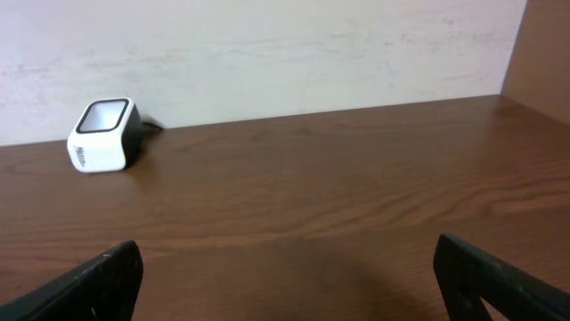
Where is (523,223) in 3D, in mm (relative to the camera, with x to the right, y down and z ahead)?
(264, 70, 313)

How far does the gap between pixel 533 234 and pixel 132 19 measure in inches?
25.60

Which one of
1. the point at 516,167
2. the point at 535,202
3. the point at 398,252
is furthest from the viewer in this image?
the point at 516,167

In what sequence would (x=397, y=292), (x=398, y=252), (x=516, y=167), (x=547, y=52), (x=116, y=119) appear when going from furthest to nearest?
(x=547, y=52), (x=116, y=119), (x=516, y=167), (x=398, y=252), (x=397, y=292)

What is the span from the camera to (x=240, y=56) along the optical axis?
1.806ft

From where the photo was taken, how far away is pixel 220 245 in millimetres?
318

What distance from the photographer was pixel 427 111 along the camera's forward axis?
580 millimetres

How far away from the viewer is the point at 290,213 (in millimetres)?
354

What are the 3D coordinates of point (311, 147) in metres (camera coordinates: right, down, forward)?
(0.049, -0.020, 0.490)

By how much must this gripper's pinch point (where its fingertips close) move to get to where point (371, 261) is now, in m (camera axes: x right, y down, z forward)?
(0.089, 0.067, 0.190)

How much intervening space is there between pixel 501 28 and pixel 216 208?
64.8cm

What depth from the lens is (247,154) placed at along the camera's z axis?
48.5 centimetres

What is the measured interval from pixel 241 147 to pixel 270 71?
171mm

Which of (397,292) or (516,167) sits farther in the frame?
(516,167)

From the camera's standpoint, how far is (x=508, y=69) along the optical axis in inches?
24.11

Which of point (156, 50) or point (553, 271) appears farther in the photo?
point (156, 50)

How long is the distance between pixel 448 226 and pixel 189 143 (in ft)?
1.416

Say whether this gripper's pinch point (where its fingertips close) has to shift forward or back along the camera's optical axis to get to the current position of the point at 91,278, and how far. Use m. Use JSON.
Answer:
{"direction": "back", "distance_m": 0.023}

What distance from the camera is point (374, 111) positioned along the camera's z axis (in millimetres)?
598

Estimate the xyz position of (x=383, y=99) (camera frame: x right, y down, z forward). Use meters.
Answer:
(0.218, -0.129, 0.622)

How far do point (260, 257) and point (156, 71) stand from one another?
427mm

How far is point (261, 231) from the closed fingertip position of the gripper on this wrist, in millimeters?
243

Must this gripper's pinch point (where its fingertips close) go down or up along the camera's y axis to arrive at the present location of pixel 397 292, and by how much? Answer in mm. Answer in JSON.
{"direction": "down", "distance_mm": 84}

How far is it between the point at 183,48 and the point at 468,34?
1.834 ft

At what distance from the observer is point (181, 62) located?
0.546 m

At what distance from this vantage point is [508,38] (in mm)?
584

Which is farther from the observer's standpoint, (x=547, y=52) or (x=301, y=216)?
(x=547, y=52)
